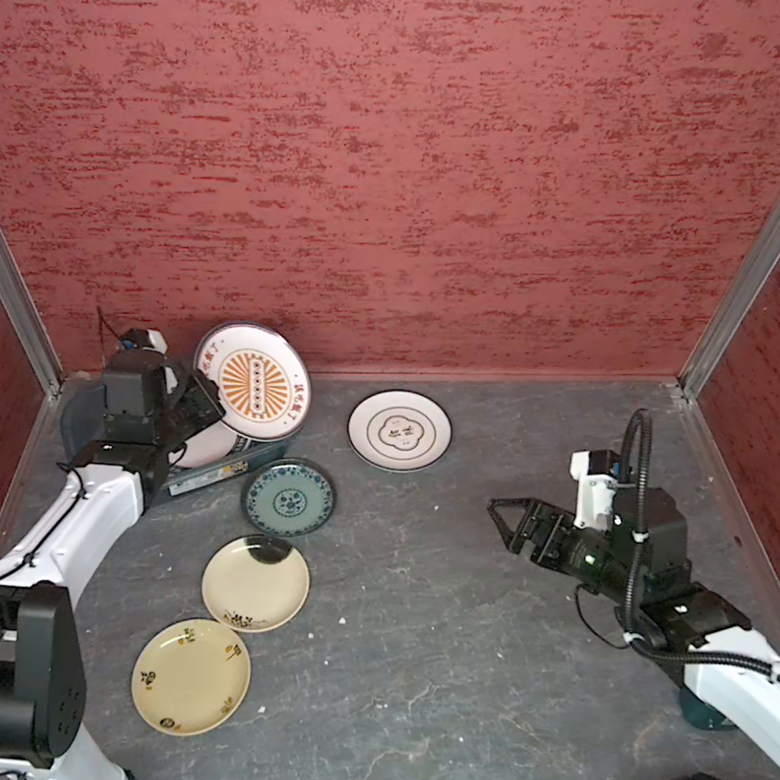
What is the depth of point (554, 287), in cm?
112.7
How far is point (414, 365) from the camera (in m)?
1.274
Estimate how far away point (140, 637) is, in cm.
91.7
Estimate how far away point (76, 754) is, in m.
0.561
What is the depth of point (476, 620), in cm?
94.6
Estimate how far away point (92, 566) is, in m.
0.562
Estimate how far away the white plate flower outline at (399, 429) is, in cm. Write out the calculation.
Edges: (345, 429), (453, 429)
Physical size ≈ 18.8 cm
Apparent size = 453 − 345 = 108 px
Focal length ≈ 670 px
Distance = focal length × physical size / apparent size = 670 × 18.8 / 108 = 116.6 cm
